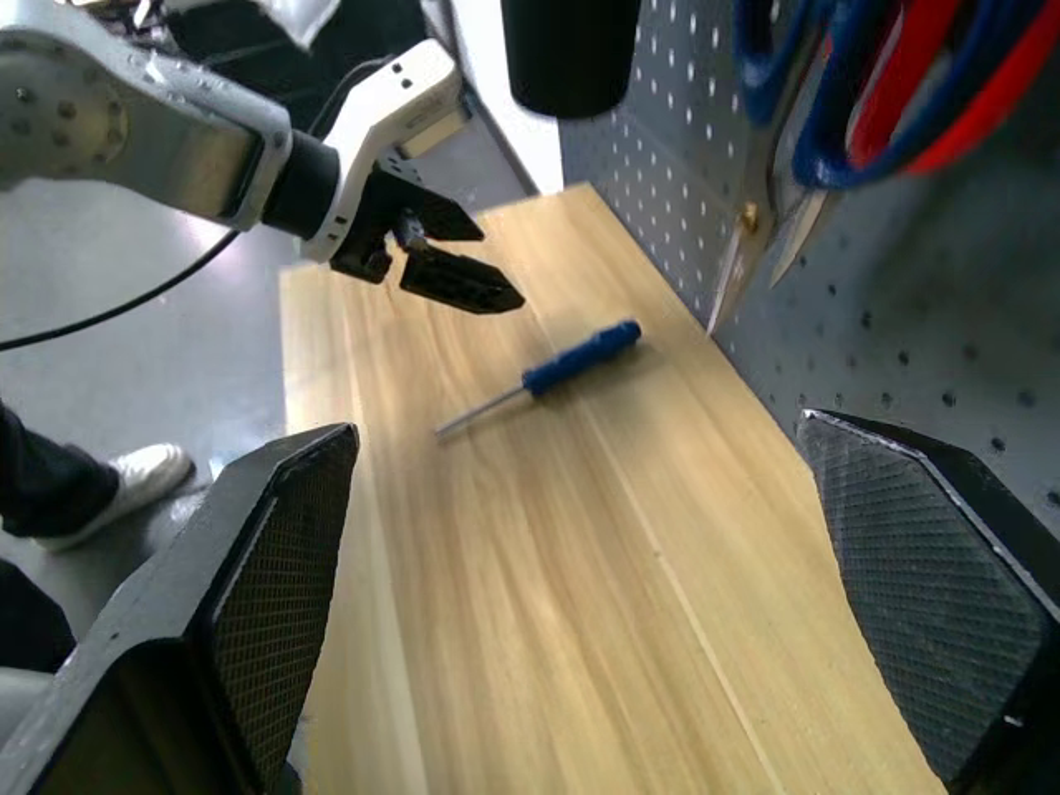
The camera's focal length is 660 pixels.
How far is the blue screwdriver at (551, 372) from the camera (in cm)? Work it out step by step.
Actual size: about 15.2 cm
Edges: (436, 434), (638, 327)
Size in pixels = sqrt((638 - 436)^2 + (434 - 327)^2) = 229 px
Distance from the camera = focal length * actual size / size in pixels = 660 * 15.2 / 229 = 43.8 cm
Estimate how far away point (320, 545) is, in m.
0.085
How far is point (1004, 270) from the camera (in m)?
0.203
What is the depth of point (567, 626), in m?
0.321
